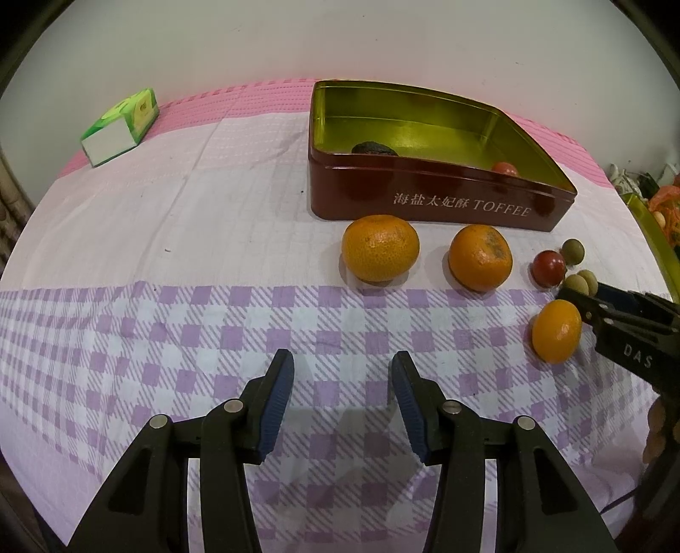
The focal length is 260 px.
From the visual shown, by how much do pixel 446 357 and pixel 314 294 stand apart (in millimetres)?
81

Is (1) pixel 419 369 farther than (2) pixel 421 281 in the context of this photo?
No

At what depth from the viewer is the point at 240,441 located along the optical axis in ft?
0.21

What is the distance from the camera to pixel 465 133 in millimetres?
268

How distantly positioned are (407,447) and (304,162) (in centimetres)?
22.0

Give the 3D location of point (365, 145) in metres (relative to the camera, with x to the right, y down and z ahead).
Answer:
(0.019, -0.106, 0.175)

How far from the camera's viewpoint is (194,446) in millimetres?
61

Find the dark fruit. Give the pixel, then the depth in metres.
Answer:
(374,148), 0.173 metres

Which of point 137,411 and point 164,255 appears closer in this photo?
point 137,411

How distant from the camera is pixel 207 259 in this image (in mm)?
153

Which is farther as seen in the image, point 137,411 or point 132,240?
point 132,240

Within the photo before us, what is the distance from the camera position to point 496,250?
0.13 m

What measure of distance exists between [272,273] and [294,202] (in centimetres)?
6.2

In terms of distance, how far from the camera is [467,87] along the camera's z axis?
1.095ft

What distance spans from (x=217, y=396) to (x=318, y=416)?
0.169ft

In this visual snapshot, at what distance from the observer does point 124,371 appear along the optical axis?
11.1 centimetres

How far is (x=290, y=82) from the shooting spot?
0.33m

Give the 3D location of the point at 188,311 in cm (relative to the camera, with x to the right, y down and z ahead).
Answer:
(-8.9, 1.4, 13.4)
